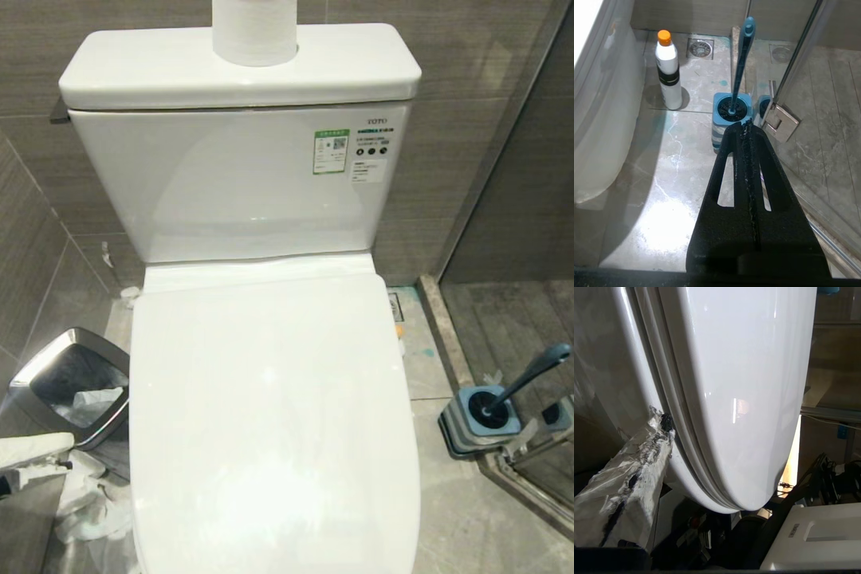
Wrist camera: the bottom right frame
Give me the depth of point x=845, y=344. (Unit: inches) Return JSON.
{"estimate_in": 54.0}

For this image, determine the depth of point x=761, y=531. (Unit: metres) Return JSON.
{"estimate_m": 0.526}

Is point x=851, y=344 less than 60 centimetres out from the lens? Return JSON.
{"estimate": false}

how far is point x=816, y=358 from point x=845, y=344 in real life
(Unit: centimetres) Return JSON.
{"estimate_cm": 17.3}

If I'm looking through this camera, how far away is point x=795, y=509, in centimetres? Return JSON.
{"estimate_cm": 54.5}

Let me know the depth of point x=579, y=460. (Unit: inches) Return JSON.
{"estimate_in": 23.2}

